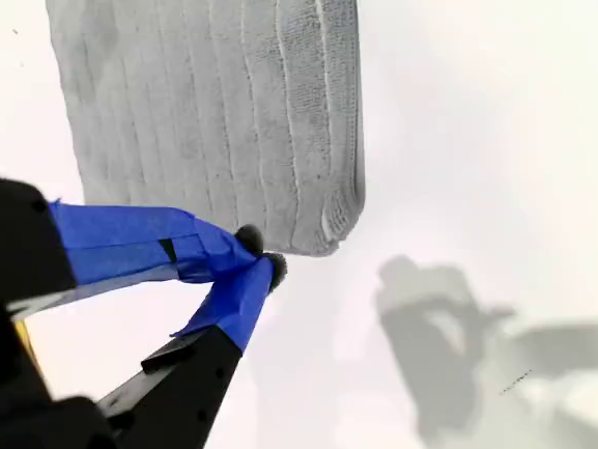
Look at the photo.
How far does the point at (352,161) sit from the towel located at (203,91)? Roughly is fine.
Around 8 cm, point to point.
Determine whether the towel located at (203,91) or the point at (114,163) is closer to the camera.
It's the towel located at (203,91).
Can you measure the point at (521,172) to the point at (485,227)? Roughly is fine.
Around 2 cm, point to point.
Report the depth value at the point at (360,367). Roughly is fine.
The point at (360,367) sits about 21 cm away.
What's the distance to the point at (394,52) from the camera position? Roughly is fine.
The depth is 17 cm.
